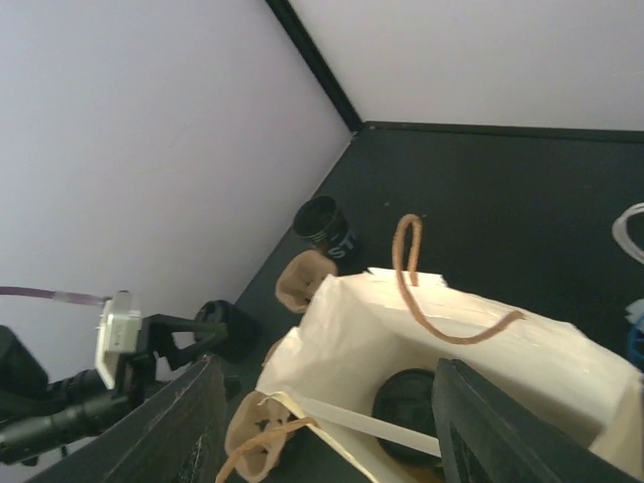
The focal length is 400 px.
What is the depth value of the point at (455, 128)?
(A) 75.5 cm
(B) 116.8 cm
A
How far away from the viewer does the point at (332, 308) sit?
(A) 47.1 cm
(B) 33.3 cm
B
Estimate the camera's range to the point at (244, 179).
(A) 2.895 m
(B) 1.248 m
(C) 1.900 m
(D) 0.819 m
D
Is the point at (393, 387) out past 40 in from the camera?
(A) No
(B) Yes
A
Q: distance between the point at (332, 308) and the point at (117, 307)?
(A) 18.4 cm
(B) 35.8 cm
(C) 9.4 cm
A
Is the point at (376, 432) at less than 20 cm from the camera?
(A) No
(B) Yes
A
